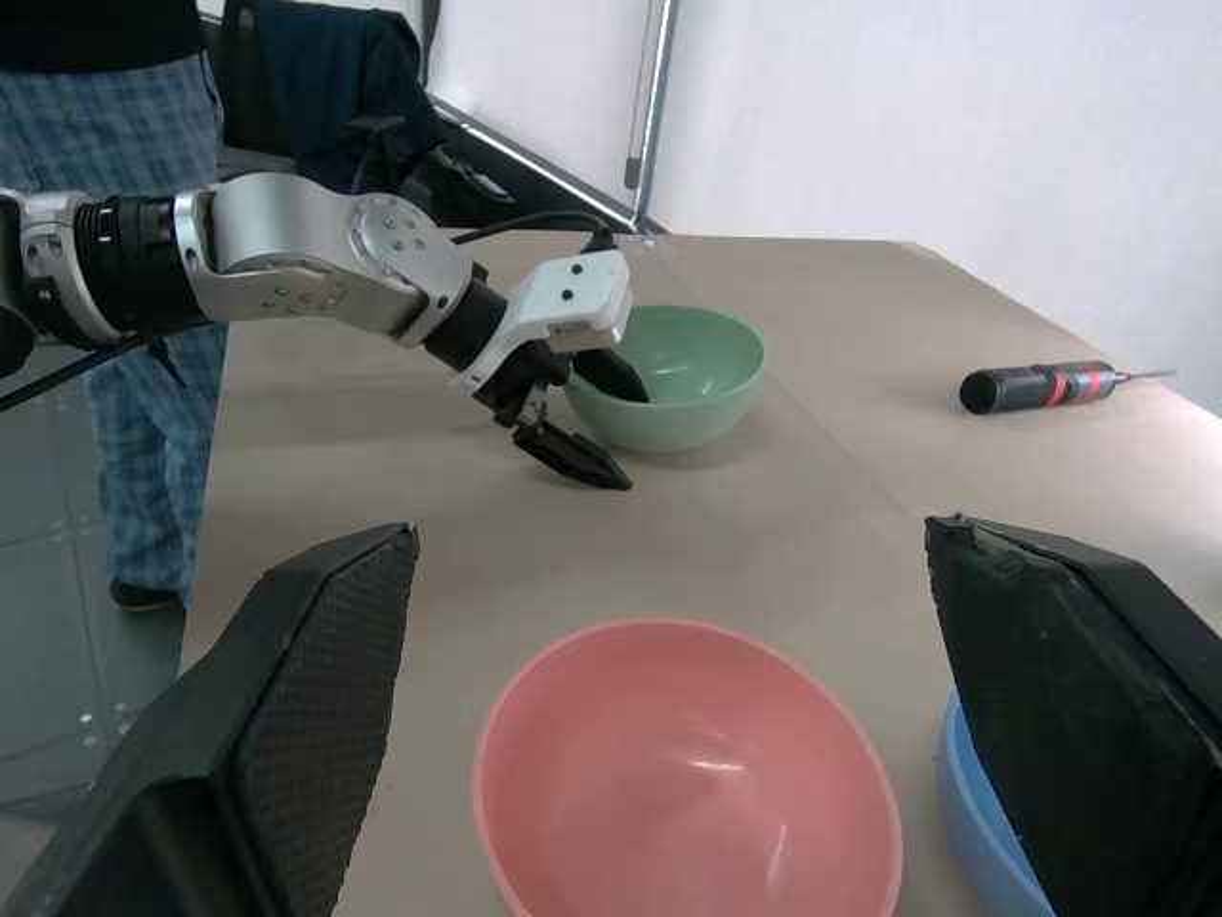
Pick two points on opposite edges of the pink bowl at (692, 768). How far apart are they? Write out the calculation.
True span ≈ 13.7 cm
Endpoints: (476, 768), (883, 768)
Apparent span = 883 − 476 = 407 px
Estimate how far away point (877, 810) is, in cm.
24.8
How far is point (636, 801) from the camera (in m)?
0.28
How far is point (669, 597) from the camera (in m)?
0.37
